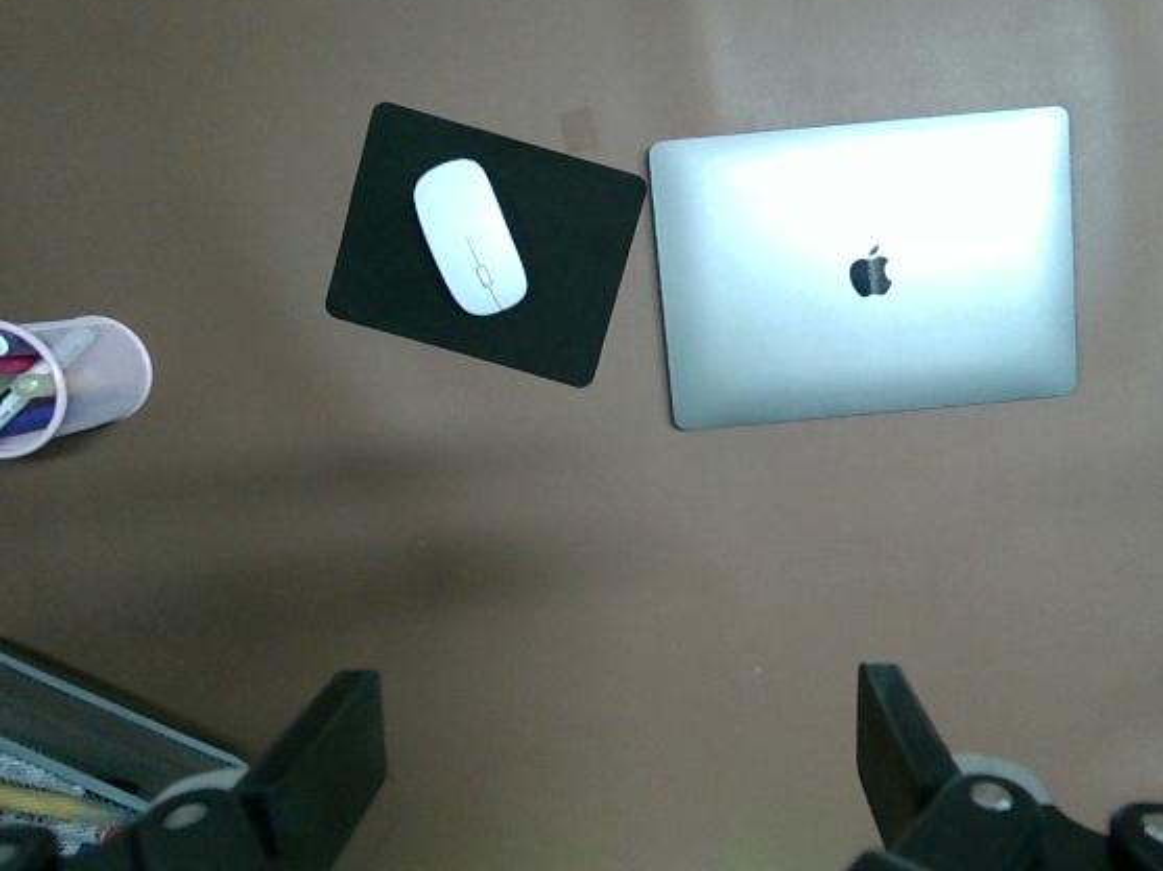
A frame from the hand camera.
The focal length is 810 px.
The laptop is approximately 210 mm in width.
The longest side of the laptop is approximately 301 mm.
